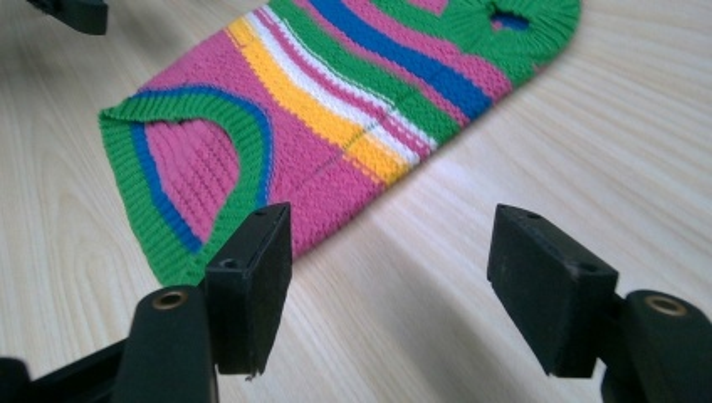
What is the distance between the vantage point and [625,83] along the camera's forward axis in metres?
0.16

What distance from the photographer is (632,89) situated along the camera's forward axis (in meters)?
0.16

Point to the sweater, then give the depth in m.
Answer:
(336,93), 0.188 m

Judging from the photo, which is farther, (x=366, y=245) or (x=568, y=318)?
(x=366, y=245)

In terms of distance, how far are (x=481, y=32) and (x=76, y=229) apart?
0.24m

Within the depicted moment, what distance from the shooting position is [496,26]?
0.19m

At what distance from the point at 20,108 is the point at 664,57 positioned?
388mm

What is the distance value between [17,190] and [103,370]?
22.8 cm

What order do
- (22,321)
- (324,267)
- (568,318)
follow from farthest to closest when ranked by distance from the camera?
(22,321)
(324,267)
(568,318)

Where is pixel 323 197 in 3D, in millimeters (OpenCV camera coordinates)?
(-14, -2, 162)

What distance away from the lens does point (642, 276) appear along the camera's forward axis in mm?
127

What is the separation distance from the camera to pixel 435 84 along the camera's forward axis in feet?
0.58

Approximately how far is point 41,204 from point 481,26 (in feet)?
0.87

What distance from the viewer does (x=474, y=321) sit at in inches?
5.19

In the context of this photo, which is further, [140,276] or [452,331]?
[140,276]

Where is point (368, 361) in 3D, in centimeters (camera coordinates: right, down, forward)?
(0.5, 5.9, 13.4)

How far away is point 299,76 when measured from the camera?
20.1 cm

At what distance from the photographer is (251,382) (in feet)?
0.46
